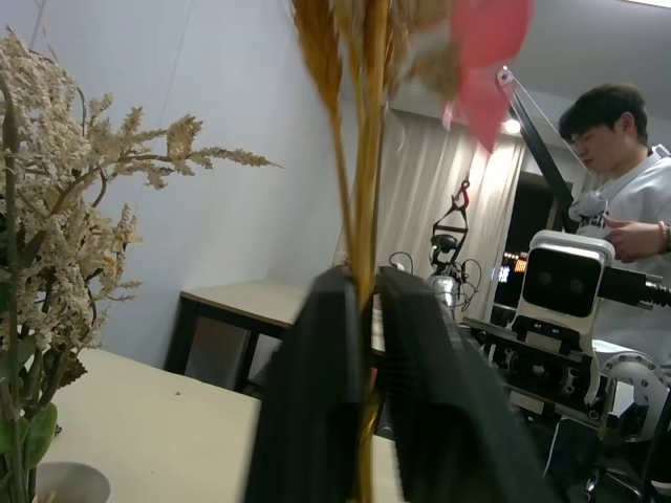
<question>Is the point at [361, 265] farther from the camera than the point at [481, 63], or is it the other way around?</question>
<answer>point at [481, 63]</answer>
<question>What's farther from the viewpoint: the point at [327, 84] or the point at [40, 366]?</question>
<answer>point at [40, 366]</answer>
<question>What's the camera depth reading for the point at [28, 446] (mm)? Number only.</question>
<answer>180</answer>
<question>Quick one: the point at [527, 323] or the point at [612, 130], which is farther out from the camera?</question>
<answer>point at [612, 130]</answer>
